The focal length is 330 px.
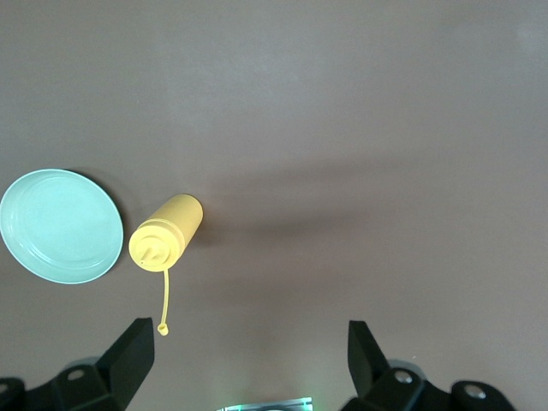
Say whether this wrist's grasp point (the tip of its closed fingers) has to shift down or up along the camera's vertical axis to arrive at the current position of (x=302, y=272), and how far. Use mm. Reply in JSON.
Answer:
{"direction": "down", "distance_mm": 58}

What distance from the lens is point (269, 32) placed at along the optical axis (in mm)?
491

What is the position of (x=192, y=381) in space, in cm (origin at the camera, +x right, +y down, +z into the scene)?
(-16.7, 34.8, 65.6)

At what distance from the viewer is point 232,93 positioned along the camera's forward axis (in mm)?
513

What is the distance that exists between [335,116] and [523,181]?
0.346 meters

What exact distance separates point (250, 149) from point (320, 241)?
0.200m

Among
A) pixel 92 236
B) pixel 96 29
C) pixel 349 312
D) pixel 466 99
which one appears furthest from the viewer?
pixel 349 312

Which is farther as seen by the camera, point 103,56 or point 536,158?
point 536,158

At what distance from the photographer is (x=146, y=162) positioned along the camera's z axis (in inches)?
21.20

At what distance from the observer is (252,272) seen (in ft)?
1.950

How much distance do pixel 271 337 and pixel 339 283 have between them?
168mm

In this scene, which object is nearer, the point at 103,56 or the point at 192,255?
the point at 103,56

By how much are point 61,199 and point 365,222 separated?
1.680ft

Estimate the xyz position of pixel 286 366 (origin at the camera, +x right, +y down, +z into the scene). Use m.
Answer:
(0.020, 0.314, 0.651)

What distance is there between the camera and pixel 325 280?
23.69 inches

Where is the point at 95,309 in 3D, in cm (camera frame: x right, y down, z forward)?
(-33.4, 19.0, 60.9)

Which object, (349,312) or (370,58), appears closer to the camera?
(370,58)

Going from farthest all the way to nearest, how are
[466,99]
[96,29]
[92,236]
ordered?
[92,236], [466,99], [96,29]

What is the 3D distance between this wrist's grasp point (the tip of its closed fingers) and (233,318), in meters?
0.484

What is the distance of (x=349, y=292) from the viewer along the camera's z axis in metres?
0.610

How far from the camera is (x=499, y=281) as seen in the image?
612 millimetres

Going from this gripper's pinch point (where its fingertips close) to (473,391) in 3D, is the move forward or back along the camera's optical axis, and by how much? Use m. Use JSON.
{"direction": "back", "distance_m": 0.069}

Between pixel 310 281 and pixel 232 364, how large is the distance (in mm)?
233

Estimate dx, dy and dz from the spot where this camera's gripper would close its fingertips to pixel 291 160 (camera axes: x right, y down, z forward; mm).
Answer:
(36, -136, 378)

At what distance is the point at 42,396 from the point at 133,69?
1.648 ft

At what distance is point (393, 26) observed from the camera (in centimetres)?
49.2

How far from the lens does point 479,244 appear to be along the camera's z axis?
0.590 m
